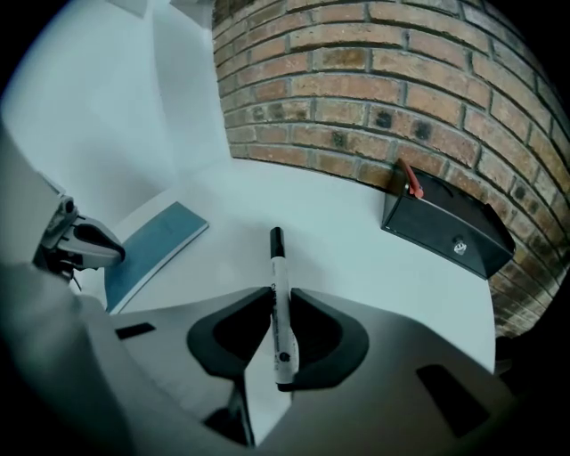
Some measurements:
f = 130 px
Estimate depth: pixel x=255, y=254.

16.7 cm

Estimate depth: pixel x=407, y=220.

14.7 cm

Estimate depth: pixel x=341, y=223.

19.7 cm

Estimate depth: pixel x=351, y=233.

18.1 cm

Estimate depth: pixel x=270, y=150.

38.2 cm

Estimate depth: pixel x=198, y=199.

27.7 cm

